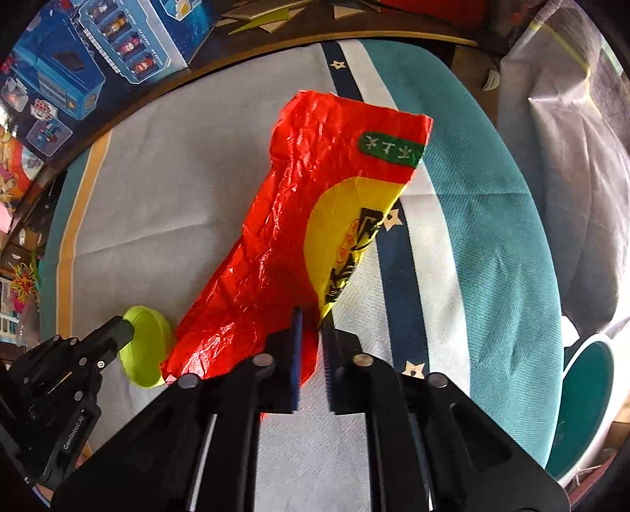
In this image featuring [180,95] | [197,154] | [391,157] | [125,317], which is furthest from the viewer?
[180,95]

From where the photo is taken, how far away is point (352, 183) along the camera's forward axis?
11.6cm

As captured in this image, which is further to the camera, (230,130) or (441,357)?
(230,130)

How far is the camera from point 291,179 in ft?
0.42

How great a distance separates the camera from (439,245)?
131 millimetres

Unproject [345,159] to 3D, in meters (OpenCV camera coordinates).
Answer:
(0.018, -0.049, 0.118)

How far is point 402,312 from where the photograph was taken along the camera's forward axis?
124 millimetres

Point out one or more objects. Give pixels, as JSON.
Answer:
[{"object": "teal bin", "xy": [582, 401]}]

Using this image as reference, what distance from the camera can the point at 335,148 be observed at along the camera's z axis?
120 mm

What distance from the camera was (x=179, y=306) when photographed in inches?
5.68

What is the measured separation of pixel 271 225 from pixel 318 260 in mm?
34

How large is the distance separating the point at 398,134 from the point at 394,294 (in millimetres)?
86

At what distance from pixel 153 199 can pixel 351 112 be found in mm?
173

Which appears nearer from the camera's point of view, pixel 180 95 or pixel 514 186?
pixel 514 186

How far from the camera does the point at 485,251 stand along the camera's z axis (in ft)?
0.41

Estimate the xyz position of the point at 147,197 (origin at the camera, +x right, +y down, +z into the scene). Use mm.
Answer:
(-147, -50, 177)

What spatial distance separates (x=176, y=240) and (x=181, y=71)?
241 mm

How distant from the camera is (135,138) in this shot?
21.2 cm
